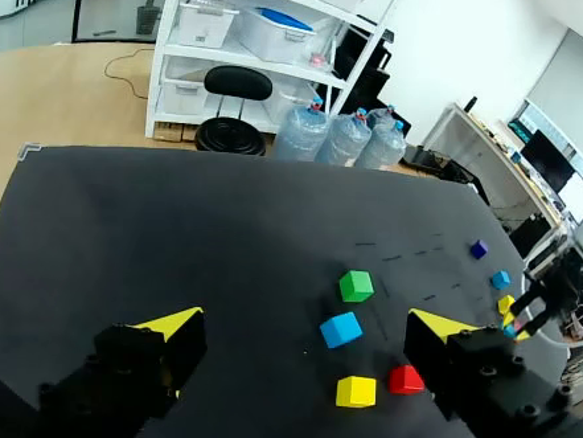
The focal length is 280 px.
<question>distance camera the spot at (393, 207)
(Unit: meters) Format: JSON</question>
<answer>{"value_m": 0.52}</answer>
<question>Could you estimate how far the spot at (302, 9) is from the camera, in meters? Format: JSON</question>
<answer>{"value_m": 1.44}</answer>
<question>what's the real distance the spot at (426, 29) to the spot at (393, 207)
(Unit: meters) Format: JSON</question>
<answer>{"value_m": 2.19}</answer>
